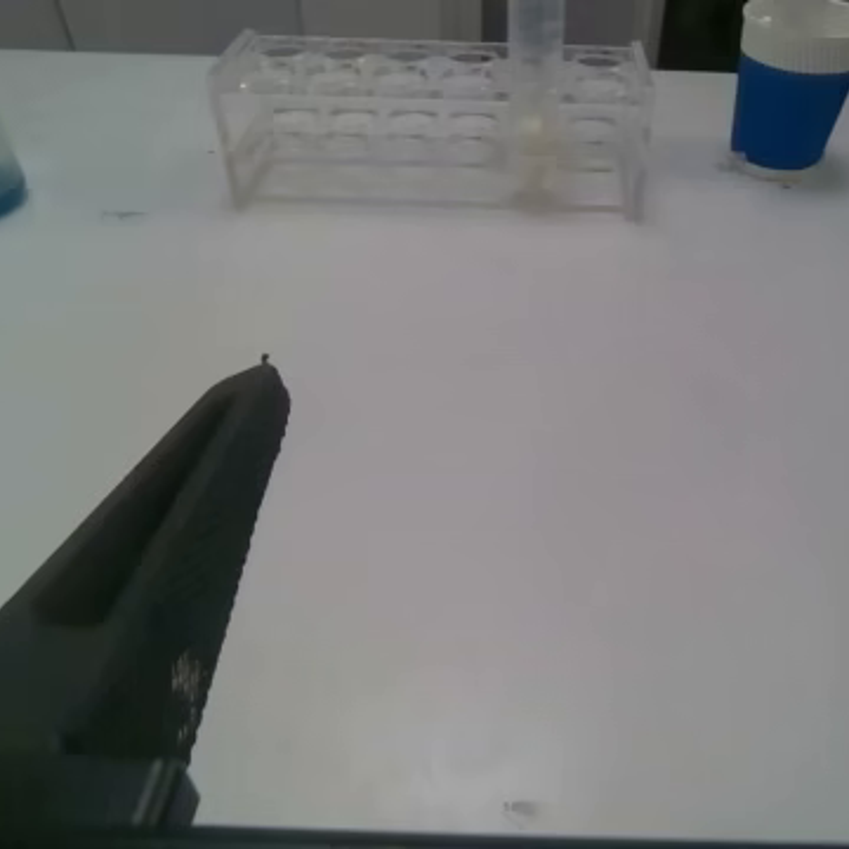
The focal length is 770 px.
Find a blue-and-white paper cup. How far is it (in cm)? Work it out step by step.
Location: (810, 36)
Endpoints: (739, 83), (847, 93)
Apparent size = √((847 − 739)² + (93 − 83)²) = 108 px
True size ≈ 6.3 cm
Distance from the camera = focal length × true size ÷ apparent size = 770 × 6.3 ÷ 108 = 44.9 cm
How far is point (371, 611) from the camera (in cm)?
25.6
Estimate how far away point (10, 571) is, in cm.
26.3
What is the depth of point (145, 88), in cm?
56.6
